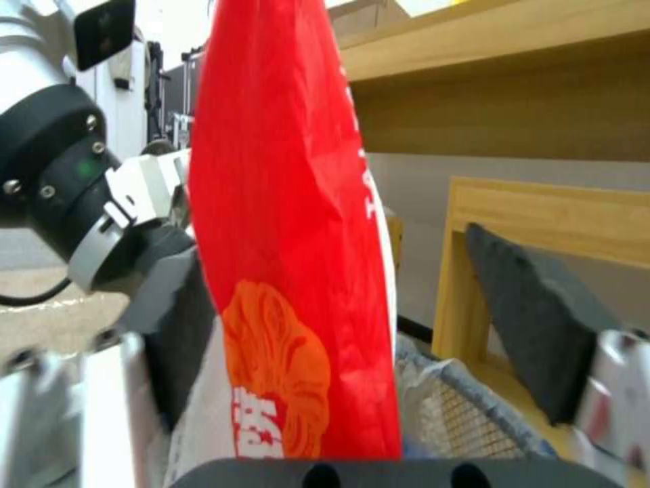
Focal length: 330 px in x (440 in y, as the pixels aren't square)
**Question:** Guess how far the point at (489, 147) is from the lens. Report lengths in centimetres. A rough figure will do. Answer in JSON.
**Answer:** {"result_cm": 104}

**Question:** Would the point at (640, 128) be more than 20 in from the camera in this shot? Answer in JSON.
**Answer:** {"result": true}

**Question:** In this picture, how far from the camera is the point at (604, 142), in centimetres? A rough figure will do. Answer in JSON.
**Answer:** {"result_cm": 85}

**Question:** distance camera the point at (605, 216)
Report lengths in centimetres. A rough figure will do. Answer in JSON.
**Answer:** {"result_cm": 57}

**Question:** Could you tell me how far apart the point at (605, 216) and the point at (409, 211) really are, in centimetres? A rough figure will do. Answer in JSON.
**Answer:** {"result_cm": 81}

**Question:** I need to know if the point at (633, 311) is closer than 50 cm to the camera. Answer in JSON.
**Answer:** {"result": false}

